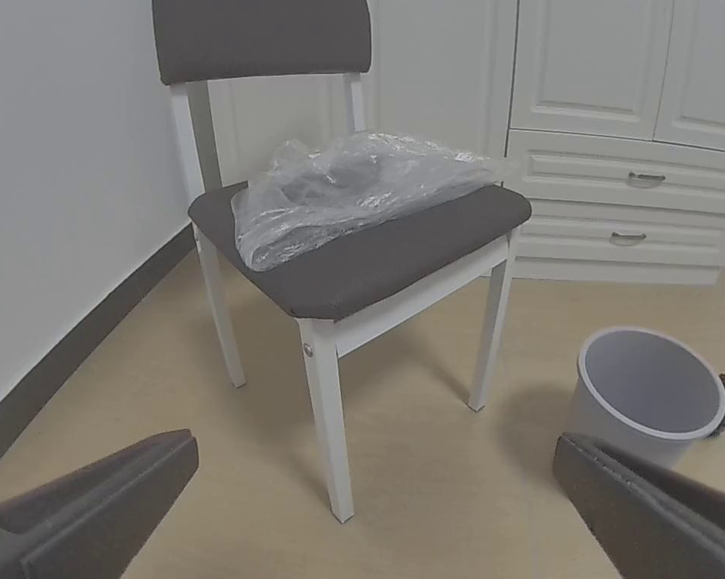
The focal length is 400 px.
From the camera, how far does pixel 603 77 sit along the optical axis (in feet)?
2.547

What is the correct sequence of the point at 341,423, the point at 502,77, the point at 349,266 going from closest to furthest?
the point at 349,266 → the point at 341,423 → the point at 502,77

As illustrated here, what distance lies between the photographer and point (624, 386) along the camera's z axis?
24.12 inches

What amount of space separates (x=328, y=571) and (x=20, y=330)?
758mm

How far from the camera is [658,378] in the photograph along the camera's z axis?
1.853ft

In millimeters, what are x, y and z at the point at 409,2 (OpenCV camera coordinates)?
(106, -655, 761)

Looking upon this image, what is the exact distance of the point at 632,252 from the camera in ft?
3.344

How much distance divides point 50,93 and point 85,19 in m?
0.222

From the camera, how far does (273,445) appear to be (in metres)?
0.704

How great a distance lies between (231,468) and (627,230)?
1.140 meters

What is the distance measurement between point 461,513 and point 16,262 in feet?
3.166

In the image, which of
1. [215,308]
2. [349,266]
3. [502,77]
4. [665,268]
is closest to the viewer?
[349,266]

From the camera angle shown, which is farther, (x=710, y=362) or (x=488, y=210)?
(x=710, y=362)

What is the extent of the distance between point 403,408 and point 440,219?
0.450 metres

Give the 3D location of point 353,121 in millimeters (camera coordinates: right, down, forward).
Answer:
(-19, -324, 723)

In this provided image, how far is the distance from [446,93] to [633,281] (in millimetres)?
813

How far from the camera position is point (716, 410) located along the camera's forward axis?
0.423 metres

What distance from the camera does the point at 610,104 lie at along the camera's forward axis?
0.808m

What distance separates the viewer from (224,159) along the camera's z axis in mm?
1054

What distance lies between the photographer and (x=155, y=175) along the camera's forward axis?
109.4cm

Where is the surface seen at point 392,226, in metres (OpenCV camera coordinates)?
(0.033, -0.069, 0.429)

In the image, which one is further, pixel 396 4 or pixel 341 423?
pixel 396 4

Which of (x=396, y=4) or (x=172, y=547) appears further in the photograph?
(x=396, y=4)
